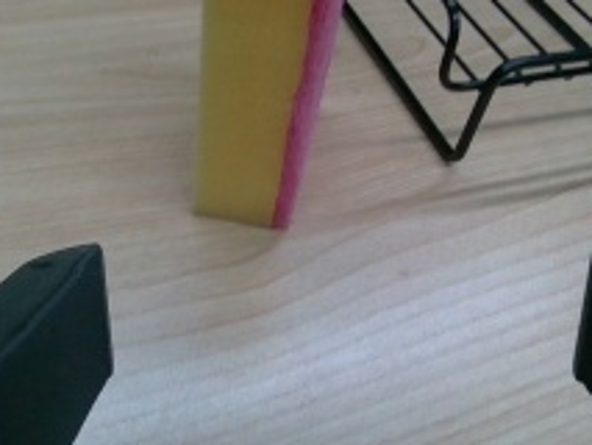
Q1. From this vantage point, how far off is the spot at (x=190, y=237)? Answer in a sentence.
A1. Measured from the camera, the spot at (x=190, y=237) is 185 mm away.

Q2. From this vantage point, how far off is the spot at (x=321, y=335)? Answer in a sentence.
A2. Measured from the camera, the spot at (x=321, y=335) is 170 mm away.

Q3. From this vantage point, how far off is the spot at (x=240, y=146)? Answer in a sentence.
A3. Measured from the camera, the spot at (x=240, y=146) is 169 mm away.

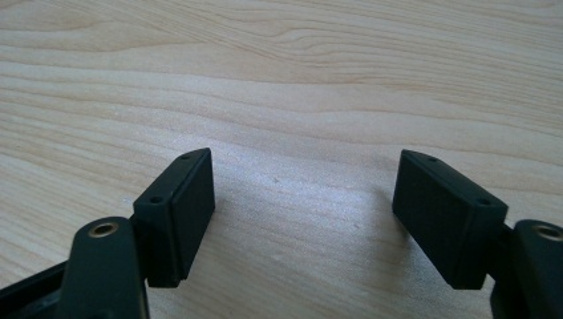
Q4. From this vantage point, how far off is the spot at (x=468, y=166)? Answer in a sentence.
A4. Measured from the camera, the spot at (x=468, y=166) is 114 mm away.

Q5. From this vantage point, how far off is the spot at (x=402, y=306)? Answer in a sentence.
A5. Measured from the camera, the spot at (x=402, y=306) is 92 mm away.

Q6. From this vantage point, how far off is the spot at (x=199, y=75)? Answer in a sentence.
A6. Measured from the camera, the spot at (x=199, y=75) is 134 mm away.

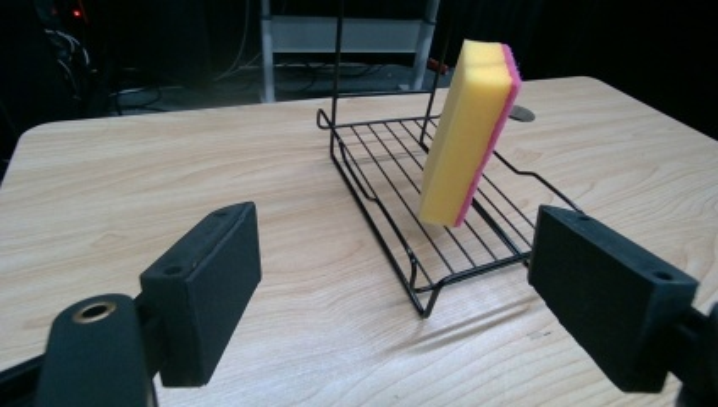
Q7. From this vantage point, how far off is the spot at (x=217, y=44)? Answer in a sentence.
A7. Measured from the camera, the spot at (x=217, y=44) is 1710 mm away.

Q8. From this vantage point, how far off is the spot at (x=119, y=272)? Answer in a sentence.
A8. Measured from the camera, the spot at (x=119, y=272) is 246 mm away.

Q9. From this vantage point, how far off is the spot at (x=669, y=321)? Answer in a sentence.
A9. Measured from the camera, the spot at (x=669, y=321) is 64 mm away.

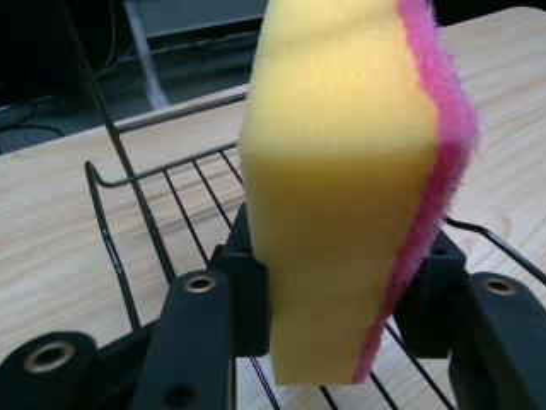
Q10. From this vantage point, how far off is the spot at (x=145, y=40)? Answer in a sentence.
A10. Measured from the camera, the spot at (x=145, y=40) is 1361 mm away.

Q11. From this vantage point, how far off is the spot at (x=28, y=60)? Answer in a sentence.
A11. Measured from the camera, the spot at (x=28, y=60) is 1343 mm away.

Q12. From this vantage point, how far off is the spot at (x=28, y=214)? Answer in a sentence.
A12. Measured from the camera, the spot at (x=28, y=214) is 247 mm away.

